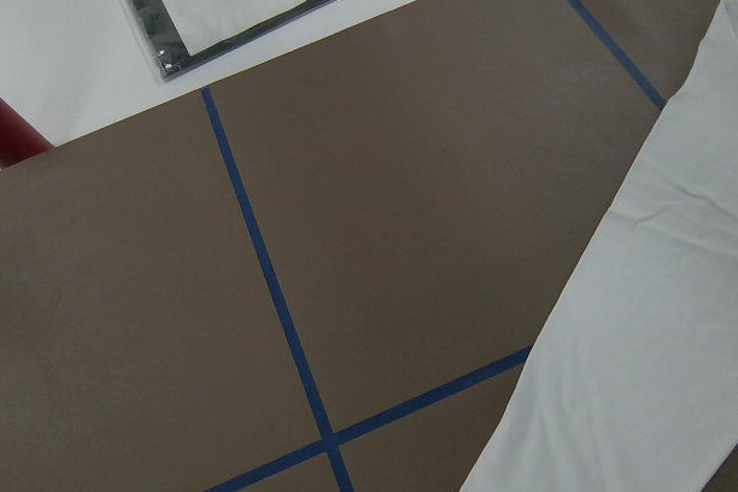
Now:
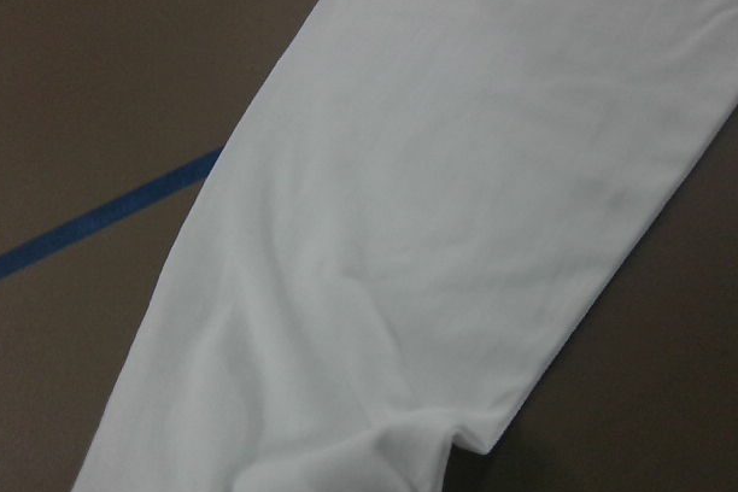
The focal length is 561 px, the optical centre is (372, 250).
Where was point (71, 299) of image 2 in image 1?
[458, 418]
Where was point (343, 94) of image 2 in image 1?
[594, 319]
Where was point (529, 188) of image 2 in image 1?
[698, 388]
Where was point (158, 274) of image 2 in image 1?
[502, 410]
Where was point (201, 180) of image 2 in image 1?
[520, 360]
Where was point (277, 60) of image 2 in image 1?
[556, 293]
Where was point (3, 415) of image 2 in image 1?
[431, 473]
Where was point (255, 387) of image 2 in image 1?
[556, 477]
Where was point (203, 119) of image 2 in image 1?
[517, 324]
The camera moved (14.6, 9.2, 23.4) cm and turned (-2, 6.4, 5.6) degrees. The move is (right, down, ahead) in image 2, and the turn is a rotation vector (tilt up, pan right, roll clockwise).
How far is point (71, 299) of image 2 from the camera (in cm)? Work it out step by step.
In image 1: (458, 418)
Lens distortion: small
Corrected for the turn = (458, 418) rotated by (2, -6.4, -5.6) degrees = (409, 389)
Disparity in x = 409 - 71 = 338 px
Pixels from centre = 409 - 372 = 37 px
Depth = (focal length * move right - pixels from centre * move ahead) / disparity = (561 * 14.6 - 37 * 23.4) / 338 = (8190.6 - 865.8) / 338 = 7324.8 / 338 = 21.7 cm
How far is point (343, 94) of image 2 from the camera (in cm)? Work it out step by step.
In image 1: (594, 319)
Lens distortion: small
Corrected for the turn = (594, 319) rotated by (2, -6.4, -5.6) degrees = (528, 279)
Disparity in x = 528 - 343 = 185 px
Pixels from centre = 528 - 372 = 156 px
Depth = (focal length * move right - pixels from centre * move ahead) / disparity = (561 * 14.6 - 156 * 23.4) / 185 = (8190.6 - 3650.4) / 185 = 4540.2 / 185 = 24.5 cm
